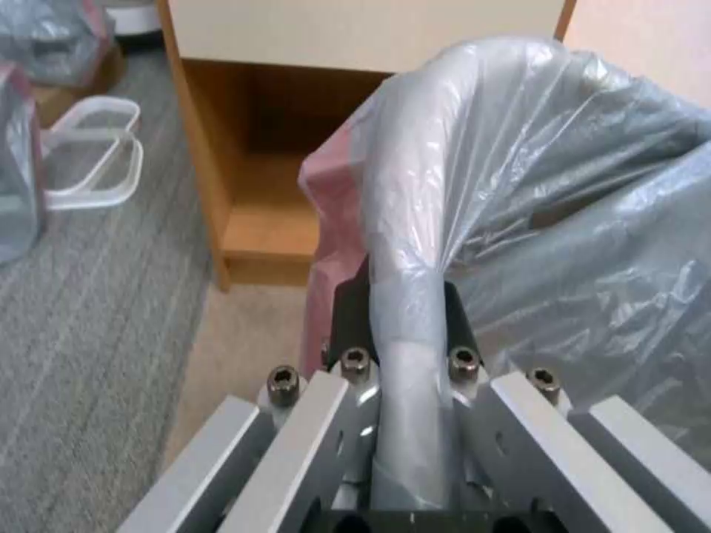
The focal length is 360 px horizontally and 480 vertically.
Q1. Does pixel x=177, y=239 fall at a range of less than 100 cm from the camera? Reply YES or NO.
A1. YES

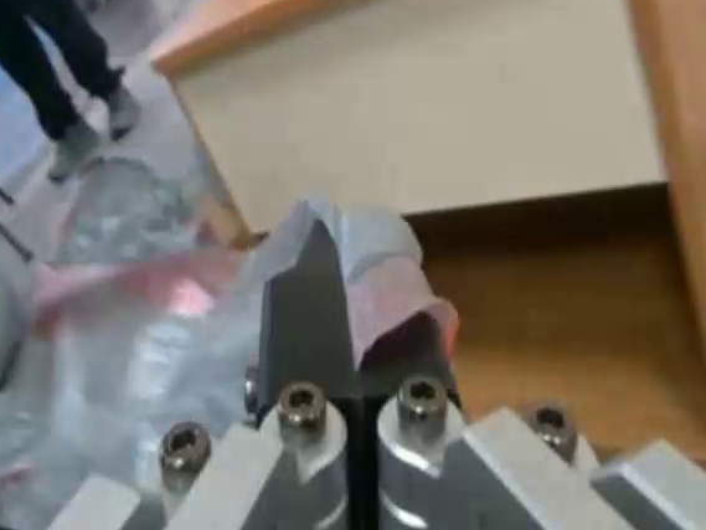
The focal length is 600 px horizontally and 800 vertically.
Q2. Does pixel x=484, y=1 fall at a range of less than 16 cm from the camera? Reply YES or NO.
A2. NO

